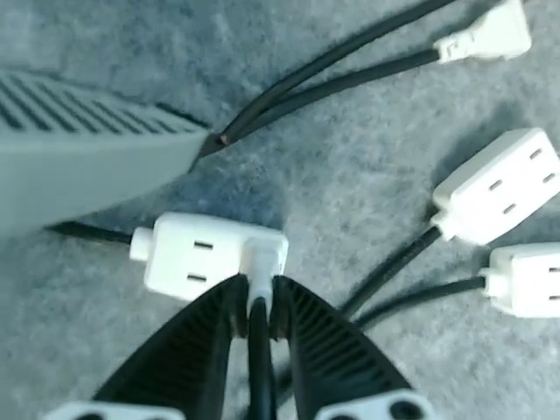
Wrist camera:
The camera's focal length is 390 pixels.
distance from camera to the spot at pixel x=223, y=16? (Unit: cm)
15.6 cm
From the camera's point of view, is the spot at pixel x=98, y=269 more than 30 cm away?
nope
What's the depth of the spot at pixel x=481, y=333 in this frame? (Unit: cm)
18.5 cm
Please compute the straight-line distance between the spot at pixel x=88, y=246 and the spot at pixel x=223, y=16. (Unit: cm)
10.4 cm
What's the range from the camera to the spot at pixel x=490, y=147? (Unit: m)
0.171 m
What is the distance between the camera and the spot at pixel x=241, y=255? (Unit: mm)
152 mm
